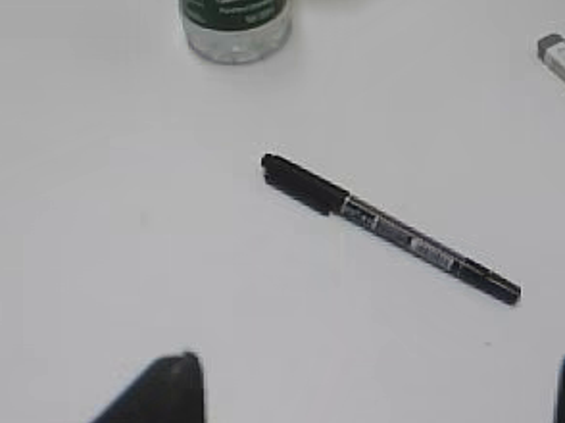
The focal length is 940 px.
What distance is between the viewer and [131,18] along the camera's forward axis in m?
0.543

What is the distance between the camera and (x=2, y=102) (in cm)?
50.4

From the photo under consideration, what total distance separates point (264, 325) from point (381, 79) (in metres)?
0.163

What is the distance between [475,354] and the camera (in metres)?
0.401

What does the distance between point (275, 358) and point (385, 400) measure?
50mm

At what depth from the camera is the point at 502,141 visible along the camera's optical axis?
476mm

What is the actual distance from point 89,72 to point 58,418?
0.201 m

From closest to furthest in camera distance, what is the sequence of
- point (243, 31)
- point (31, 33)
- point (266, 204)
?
point (266, 204), point (243, 31), point (31, 33)

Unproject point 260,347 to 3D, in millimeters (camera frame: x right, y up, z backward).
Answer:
(-9, -58, -408)

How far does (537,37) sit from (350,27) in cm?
10.6

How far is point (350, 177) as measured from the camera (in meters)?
0.465

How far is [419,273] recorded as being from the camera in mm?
428

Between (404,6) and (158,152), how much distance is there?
173 mm

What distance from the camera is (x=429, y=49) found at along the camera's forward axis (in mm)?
520

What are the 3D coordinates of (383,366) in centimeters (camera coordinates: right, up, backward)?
(4.3, -6.5, -40.0)

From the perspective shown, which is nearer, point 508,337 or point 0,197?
point 508,337

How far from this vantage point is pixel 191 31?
0.506 meters

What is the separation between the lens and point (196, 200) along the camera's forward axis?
0.459 m

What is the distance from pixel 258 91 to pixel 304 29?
5.5 cm

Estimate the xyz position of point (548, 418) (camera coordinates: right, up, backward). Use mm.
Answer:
(108, -84, -383)

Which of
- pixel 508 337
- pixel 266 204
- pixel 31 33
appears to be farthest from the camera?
pixel 31 33

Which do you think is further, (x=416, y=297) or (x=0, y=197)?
(x=0, y=197)
